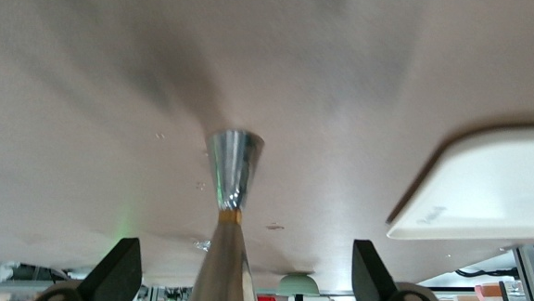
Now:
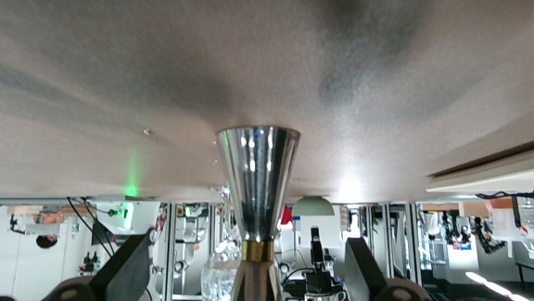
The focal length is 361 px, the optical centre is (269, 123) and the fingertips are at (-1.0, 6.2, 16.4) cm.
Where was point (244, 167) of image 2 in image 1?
[224, 163]
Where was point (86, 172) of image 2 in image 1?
[80, 211]
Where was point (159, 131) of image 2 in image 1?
[156, 135]
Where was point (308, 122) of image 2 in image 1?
[272, 128]
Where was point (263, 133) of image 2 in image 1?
[238, 135]
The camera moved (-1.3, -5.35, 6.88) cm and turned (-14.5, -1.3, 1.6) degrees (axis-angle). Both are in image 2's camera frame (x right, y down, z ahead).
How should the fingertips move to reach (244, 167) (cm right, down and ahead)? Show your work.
Same point in image 1: (224, 163)
Lens distortion: small
Without the rotation = (224, 163) rotated by (14.5, 1.3, -1.6) degrees = (232, 72)
Parallax in y = 72 − 167 = -95 px
Pixels from centre = 72 − 123 = -51 px
Depth = (focal length × move down − pixels from centre × move ahead) / parallax = (361 × (-5.35) − (-51) × 6.88) / (-95) = (-1931.35 − (-350.88)) / (-95) = -1580.47 / (-95) = 16.6 cm
Right of the camera = (x − centre x) × depth / focal length = (244 − 269) × 16.6 / 361 = -1.1 cm
Down from the camera = (y − centre y) × depth / focal length = (167 − 123) × 16.6 / 361 = 2.0 cm
From the fingertips = (right, down, depth) − fingertips = (-1.1, 2.0, 16.6) − (-1.0, 6.2, 16.4) = (-0.1, -4.2, 0.2) cm
Would the fingertips close on that exact spot? no
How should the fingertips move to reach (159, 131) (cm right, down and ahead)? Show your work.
Same point in image 1: (156, 135)
Lens distortion: small
Without the rotation = (156, 135) rotated by (14.5, 1.3, -1.6) degrees = (162, 46)
Parallax in y = 46 − 131 = -85 px
Pixels from centre = 46 − 123 = -77 px
Depth = (focal length × move down − pixels from centre × move ahead) / parallax = (361 × (-5.35) − (-77) × 6.88) / (-85) = (-1931.35 − (-529.76)) / (-85) = -1401.59 / (-85) = 16.5 cm
Right of the camera = (x − centre x) × depth / focal length = (159 − 269) × 16.5 / 361 = -5.0 cm
Down from the camera = (y − centre y) × depth / focal length = (131 − 123) × 16.5 / 361 = 0.4 cm
From the fingertips = (right, down, depth) − fingertips = (-5.0, 0.4, 16.5) − (-1.0, 6.2, 16.4) = (-4.0, -5.8, 0.1) cm
Would the fingertips close on that exact spot? no
